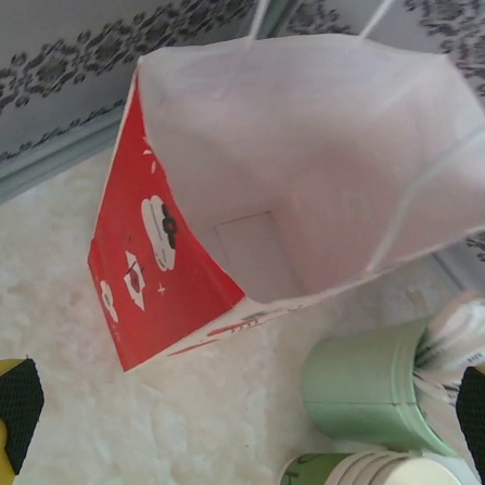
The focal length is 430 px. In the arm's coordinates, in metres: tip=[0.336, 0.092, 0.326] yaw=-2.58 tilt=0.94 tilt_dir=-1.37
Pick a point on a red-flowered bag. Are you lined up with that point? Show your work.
Red-flowered bag: pixel (163, 252)
Where the gripper would land if lowered vertically: (84, 402)
Offset right in the picture ≈ 0.005 m
Offset up in the picture ≈ 0.069 m
Picture right, in the arm's axes = (cos(yaw), sin(yaw)) = (cos(-2.58), sin(-2.58)) = (-0.846, -0.533)
Picture up, in the arm's axes = (-sin(yaw), cos(yaw)) = (0.533, -0.846)
Move = offset right · picture right + offset up · picture up = 0.005 · (-0.846, -0.533) + 0.069 · (0.533, -0.846) = (0.033, -0.061) m
New position = tip + move = (0.336, 0.092) + (0.033, -0.061) = (0.369, 0.031) m
Distance to move = √(0.033² + (-0.061)²) = 0.069 m
Lined up (within 0.02 m)? 0.069 ≥ 0.02, so no
